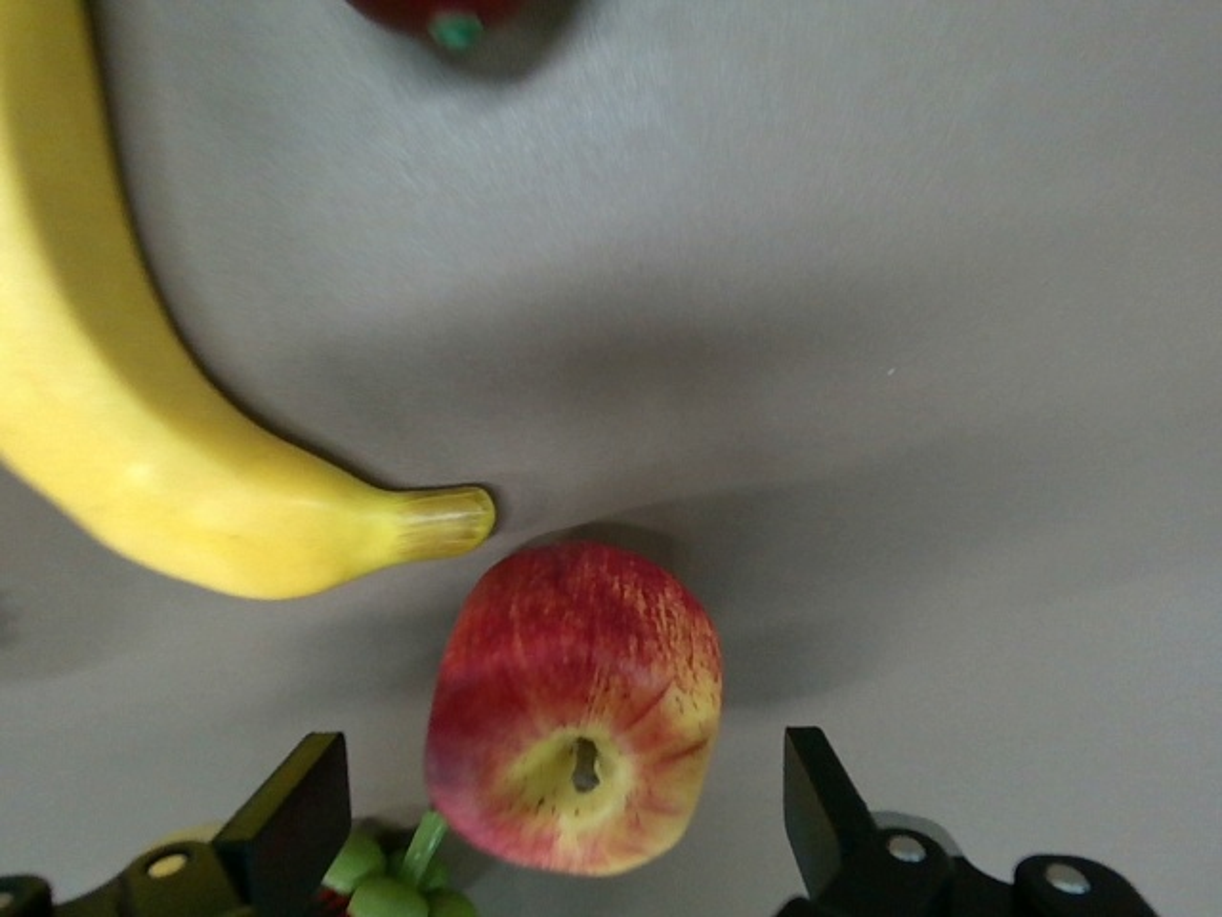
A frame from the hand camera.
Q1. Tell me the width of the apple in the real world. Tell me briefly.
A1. The true width of the apple is 2.4 inches.

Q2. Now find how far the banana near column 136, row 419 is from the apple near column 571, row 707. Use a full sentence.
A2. The distance separating the apple and the banana is roughly 4.3 inches.

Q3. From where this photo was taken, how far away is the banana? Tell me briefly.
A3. The banana lies at roughly 6.1 inches from the camera.

